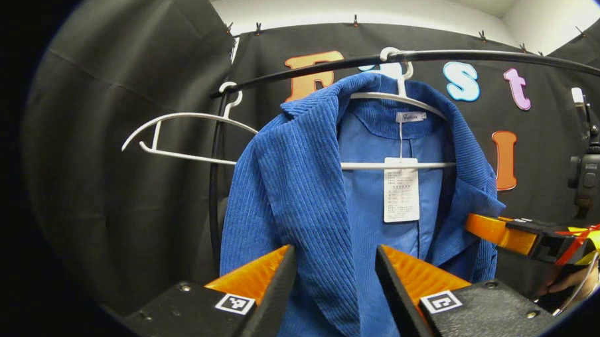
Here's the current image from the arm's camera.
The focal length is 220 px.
In the real scene, pixel <429, 281> and pixel <265, 99> are separated by 1018 mm, point to point.
Of pixel <299, 94> and pixel <429, 281>, the camera is farther from pixel <299, 94>.
Along the camera's viewing axis, pixel <297, 73> is 343 mm out.
